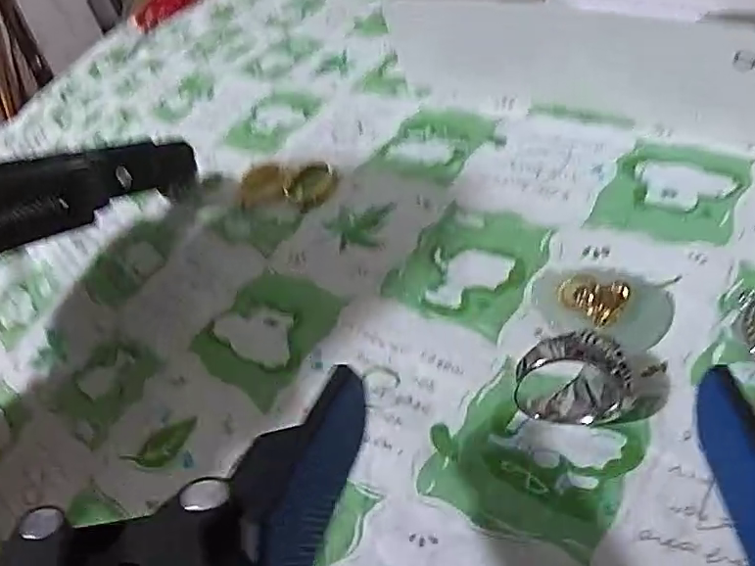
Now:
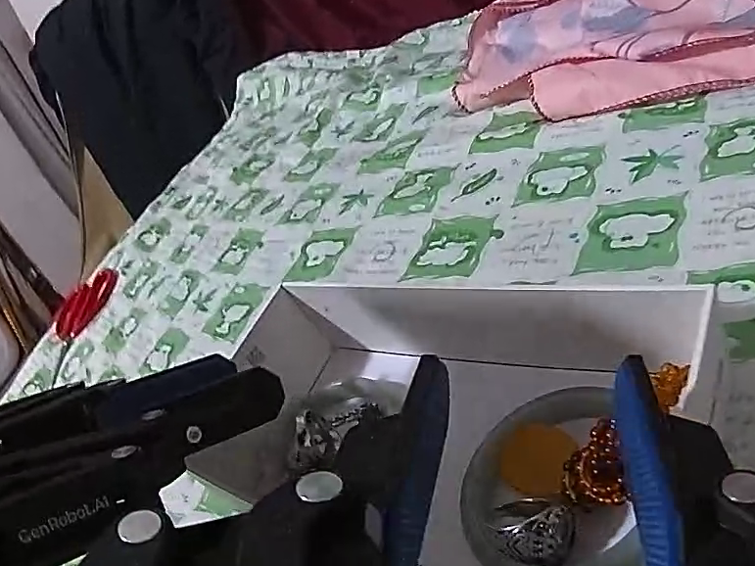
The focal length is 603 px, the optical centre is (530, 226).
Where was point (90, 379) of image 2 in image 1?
[193, 41]
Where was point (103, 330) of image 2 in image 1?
[205, 13]
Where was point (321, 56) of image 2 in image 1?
out of view
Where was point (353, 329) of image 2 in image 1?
out of view
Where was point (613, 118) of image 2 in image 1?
out of view
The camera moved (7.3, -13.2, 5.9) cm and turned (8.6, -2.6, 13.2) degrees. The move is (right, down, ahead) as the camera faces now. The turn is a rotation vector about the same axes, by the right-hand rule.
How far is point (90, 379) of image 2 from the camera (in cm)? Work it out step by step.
Match in image 1: (193, 41)
Lens distortion: too large to triangulate
Depth: about 34.5 cm
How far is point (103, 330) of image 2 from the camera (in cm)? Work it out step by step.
Match in image 1: (205, 13)
Lens distortion: too large to triangulate
Depth: about 39.6 cm
